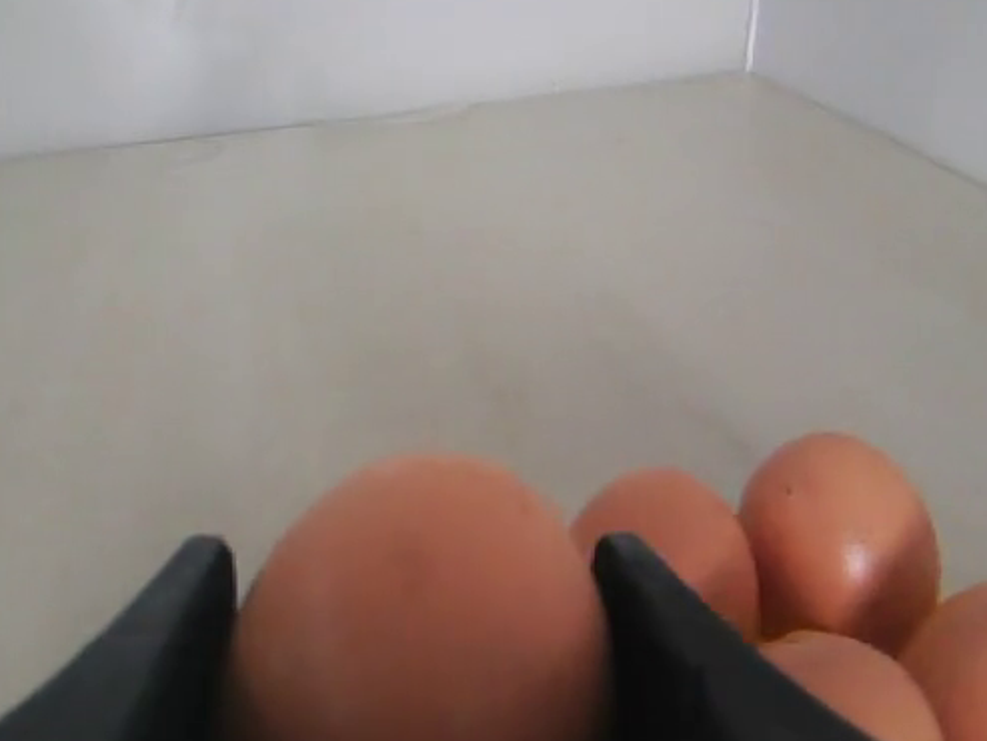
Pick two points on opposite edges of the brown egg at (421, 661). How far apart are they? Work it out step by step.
True size ≈ 3.7 cm
Edges: (229, 661), (607, 661)
Size in the image = 607 - 229 = 378 px
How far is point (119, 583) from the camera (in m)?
0.309
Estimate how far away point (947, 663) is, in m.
0.180
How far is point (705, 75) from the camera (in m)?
0.753
